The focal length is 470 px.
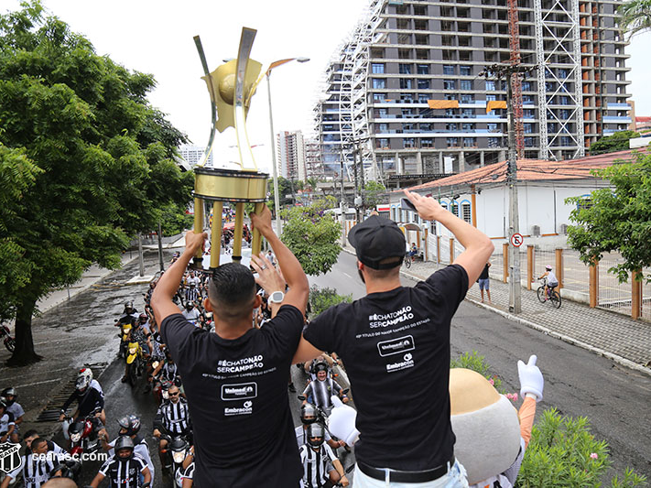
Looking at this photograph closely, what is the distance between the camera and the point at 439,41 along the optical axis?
6101cm

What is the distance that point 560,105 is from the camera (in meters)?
63.5

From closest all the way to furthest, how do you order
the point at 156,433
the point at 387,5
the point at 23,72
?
the point at 156,433
the point at 23,72
the point at 387,5

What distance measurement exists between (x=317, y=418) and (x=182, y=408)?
7.26 ft

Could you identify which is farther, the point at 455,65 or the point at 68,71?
the point at 455,65

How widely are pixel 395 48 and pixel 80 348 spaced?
5537 cm

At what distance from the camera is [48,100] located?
7.96 meters

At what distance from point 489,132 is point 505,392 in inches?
2430

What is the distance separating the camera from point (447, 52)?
62218 millimetres

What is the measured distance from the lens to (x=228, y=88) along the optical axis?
8.48ft

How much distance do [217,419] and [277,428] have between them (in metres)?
0.29

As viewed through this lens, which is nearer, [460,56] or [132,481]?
[132,481]

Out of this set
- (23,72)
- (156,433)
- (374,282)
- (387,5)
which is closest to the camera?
(374,282)

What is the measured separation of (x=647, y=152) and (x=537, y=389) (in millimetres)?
9684

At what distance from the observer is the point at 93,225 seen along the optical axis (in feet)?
30.6

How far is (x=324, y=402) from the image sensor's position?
7.39 metres

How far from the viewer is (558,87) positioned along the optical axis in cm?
6296

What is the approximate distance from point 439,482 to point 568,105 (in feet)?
239

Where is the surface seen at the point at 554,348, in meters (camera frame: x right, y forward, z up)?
(6.06, 12.22, -2.76)

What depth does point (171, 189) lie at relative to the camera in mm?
15963

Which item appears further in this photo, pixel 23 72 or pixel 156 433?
pixel 23 72

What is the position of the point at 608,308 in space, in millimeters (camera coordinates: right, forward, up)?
(9290, 15113, -2105)

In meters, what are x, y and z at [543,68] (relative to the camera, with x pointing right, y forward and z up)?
(28.92, 61.33, 23.32)
